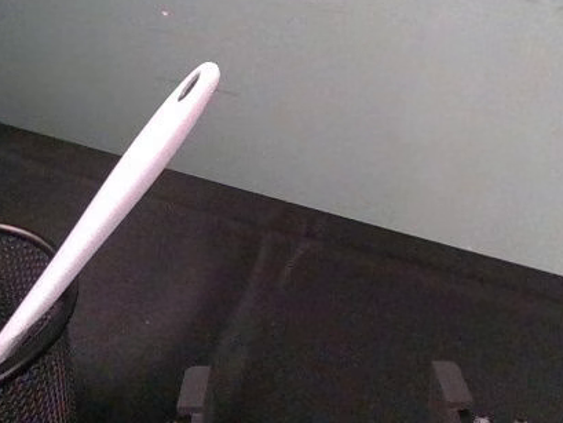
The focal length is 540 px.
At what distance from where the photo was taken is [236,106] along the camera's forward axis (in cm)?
74.9

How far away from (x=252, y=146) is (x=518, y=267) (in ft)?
1.52

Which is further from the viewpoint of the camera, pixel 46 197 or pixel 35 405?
pixel 46 197

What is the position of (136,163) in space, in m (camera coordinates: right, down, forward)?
(-0.045, -0.015, 0.168)

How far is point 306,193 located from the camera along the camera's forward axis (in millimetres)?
790

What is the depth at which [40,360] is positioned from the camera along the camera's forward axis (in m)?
0.17

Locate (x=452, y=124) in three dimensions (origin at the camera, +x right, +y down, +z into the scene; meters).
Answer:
(0.215, -0.110, 0.676)

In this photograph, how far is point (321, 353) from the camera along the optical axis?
312 mm

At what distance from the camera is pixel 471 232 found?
74.9 centimetres

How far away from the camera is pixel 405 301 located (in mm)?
351

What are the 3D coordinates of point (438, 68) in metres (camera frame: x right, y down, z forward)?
(0.190, -0.173, 0.644)

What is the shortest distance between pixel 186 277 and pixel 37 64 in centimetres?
61.5

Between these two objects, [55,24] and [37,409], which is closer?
[37,409]

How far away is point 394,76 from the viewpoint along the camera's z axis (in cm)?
66.5

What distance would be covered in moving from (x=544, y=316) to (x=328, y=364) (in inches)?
5.99

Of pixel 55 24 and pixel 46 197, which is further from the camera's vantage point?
pixel 55 24

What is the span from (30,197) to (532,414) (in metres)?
0.35

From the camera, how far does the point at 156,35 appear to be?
28.66 inches

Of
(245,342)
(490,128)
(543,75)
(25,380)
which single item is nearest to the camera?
(25,380)

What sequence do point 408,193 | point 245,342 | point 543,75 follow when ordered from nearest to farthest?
point 245,342
point 543,75
point 408,193

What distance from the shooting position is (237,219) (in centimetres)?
39.9

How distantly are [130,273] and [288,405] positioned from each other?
132 mm

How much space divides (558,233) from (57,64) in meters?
0.75
